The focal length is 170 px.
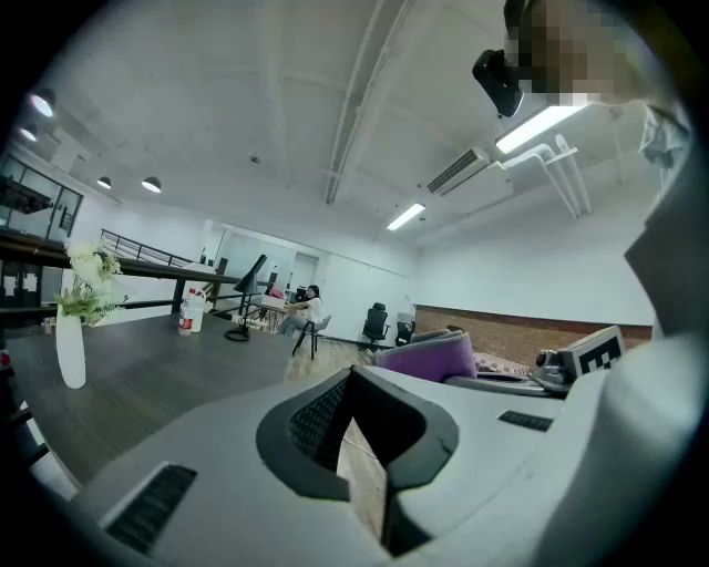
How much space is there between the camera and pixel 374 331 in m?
3.95

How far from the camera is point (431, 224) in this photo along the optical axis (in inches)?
140.11

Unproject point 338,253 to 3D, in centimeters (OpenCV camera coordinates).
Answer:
(-38.9, -74.7, 412.6)

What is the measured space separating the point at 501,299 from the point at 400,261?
2.72m

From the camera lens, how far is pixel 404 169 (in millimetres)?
2449

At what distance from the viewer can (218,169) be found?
3.11 m

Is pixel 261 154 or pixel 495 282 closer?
pixel 495 282

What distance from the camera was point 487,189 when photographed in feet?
5.59

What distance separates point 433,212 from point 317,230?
2.73 meters

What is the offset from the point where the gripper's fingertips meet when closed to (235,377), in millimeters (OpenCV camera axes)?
(-439, 291, 372)

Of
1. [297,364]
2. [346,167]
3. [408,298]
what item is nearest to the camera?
[297,364]

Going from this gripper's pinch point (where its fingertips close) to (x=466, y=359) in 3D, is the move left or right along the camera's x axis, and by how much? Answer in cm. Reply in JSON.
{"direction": "right", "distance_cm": 11.7}

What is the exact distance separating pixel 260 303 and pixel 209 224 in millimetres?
3576

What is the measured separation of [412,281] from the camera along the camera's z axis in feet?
15.10

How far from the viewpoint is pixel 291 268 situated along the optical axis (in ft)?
18.25

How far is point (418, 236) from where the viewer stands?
430.3 cm

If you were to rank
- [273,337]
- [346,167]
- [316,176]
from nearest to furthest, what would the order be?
[273,337] → [346,167] → [316,176]

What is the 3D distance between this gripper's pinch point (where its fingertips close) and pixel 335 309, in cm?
411.5

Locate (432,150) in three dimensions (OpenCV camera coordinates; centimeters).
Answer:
(112.1, -189.6, 187.0)

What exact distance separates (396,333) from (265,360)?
13.402ft

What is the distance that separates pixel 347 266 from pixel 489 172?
343.8 cm

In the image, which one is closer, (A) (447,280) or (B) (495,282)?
(B) (495,282)

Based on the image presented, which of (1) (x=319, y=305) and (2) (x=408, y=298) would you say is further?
(2) (x=408, y=298)

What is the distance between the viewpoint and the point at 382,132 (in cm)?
186.1

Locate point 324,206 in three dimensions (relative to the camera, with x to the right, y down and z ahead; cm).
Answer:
(-77.1, -197.4, 404.5)

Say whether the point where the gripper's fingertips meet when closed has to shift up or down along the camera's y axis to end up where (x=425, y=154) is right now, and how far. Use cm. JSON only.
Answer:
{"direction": "up", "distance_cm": 195.9}

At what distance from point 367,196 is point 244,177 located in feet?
10.52
